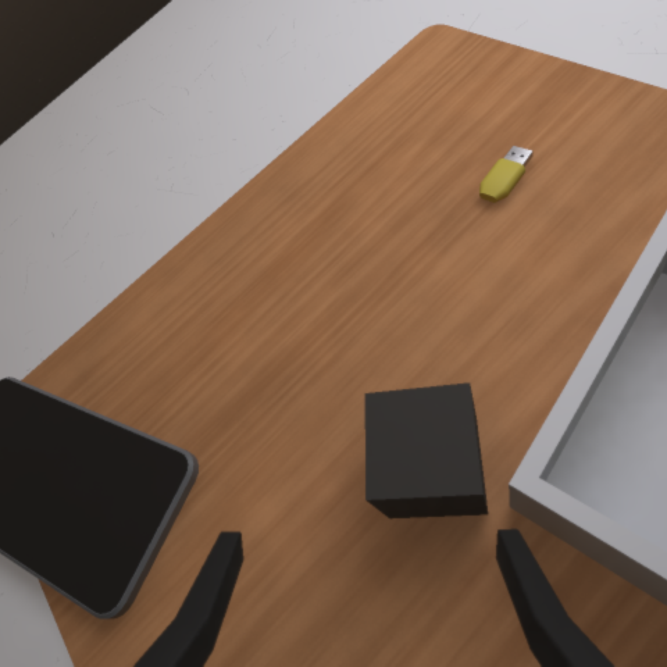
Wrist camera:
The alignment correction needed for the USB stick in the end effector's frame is 7.5 centimeters to the right and 10.2 centimeters up.
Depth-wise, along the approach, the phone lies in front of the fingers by 10.4 centimeters.
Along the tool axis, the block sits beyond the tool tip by 4.7 centimeters.
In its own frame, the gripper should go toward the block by 2.0 centimeters to the right and 0.1 centimeters up.
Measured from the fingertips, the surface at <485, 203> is 20.3 centimeters away.
